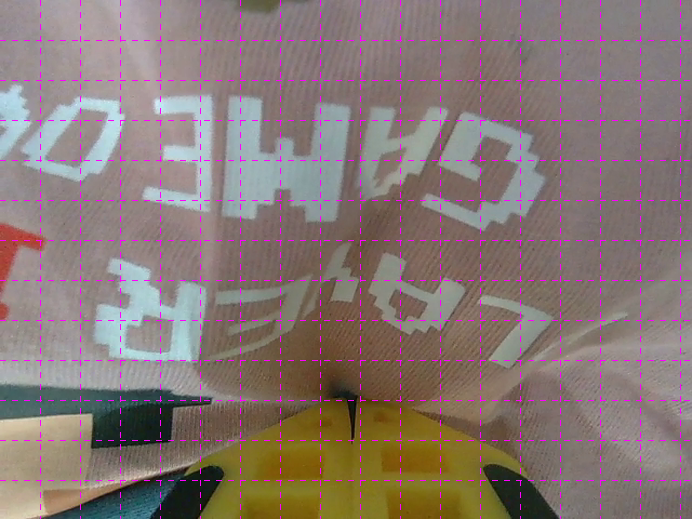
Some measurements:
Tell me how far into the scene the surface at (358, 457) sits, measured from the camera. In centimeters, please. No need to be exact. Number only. 7
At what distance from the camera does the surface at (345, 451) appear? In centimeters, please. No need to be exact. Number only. 7
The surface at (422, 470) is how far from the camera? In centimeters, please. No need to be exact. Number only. 7
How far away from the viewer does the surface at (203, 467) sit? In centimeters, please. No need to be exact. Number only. 6
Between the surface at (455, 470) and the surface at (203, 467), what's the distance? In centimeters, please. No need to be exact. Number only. 4
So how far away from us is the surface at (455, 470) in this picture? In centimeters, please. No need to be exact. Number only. 6
